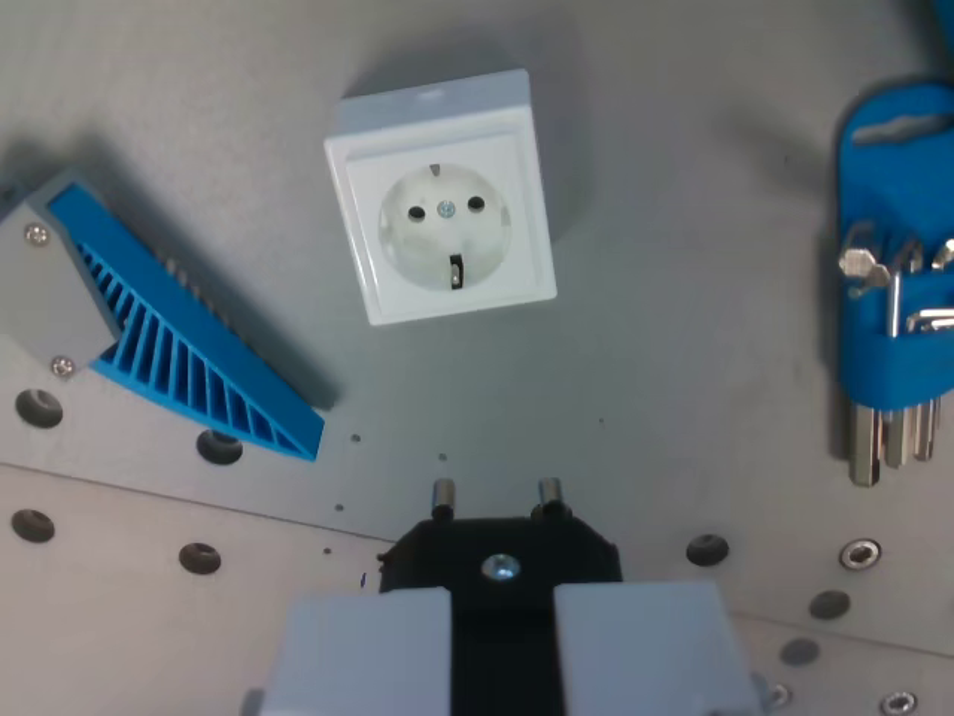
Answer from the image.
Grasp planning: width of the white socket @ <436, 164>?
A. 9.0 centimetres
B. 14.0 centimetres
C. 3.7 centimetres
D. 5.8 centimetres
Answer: D
